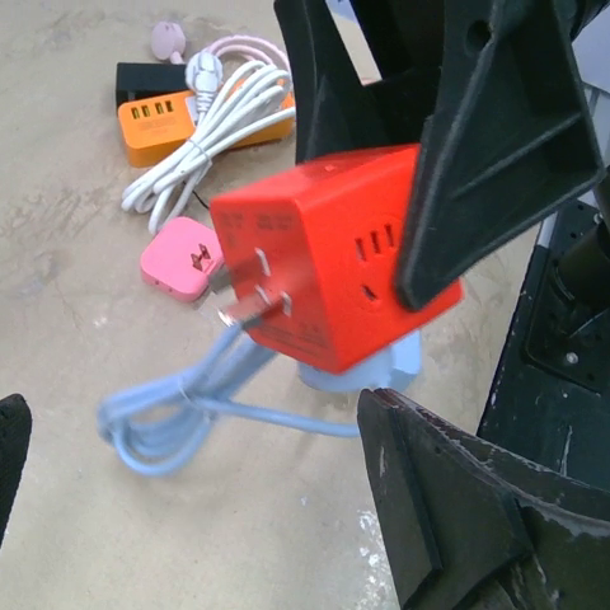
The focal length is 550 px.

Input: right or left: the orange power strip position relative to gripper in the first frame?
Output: left
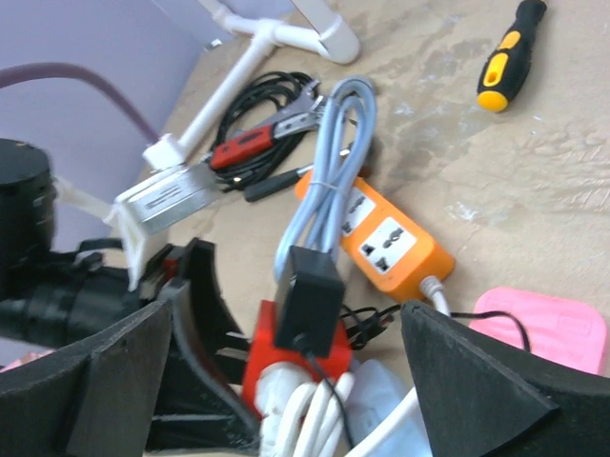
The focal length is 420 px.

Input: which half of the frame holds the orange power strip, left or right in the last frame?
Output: right
